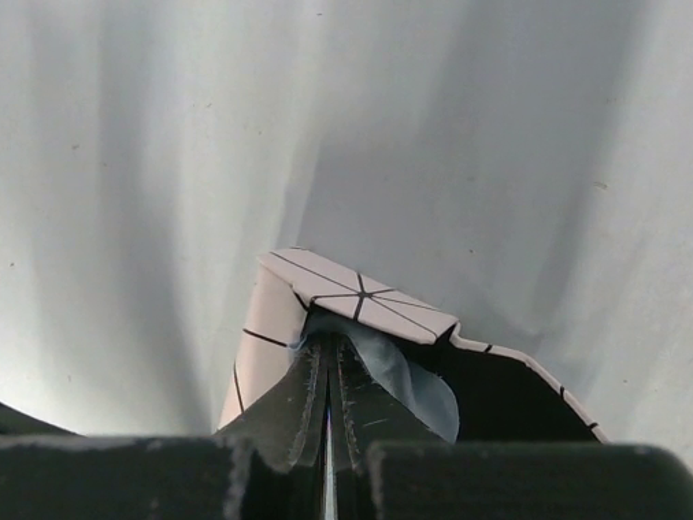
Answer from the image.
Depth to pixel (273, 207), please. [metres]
The depth is 0.162 metres.

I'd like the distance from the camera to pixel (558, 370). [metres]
0.131 metres.

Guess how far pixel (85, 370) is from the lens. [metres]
0.220 metres, roughly.

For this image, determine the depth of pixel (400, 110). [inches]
About 5.4 inches from the camera.

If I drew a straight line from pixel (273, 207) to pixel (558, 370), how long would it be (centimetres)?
It comes to 9.1 centimetres.

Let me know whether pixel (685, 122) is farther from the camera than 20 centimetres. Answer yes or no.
no

